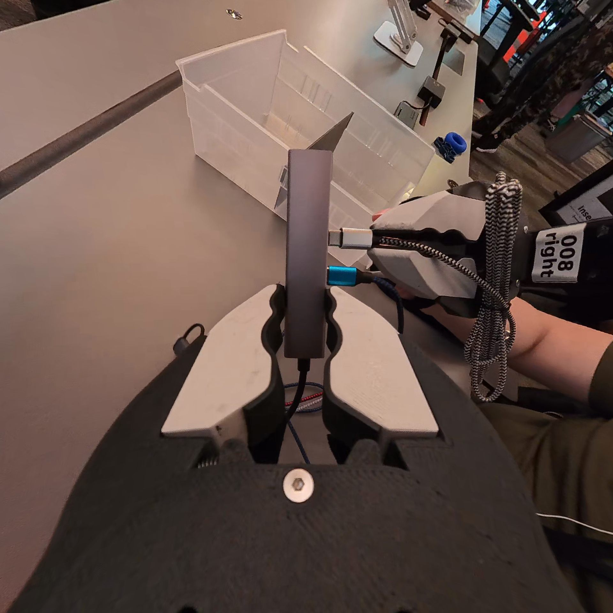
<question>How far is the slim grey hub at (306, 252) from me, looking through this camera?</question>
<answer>Close to 13 cm.</answer>
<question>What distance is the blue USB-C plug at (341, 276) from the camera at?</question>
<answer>That's 14 cm.</answer>
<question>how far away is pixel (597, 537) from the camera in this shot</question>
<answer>Estimated at 26 cm.</answer>
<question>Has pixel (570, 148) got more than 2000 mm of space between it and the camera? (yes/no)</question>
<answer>Yes.</answer>
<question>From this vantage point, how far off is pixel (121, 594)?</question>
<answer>I'd estimate 4 cm.</answer>
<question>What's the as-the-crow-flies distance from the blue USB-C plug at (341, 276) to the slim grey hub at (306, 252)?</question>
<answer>My estimate is 2 cm.</answer>
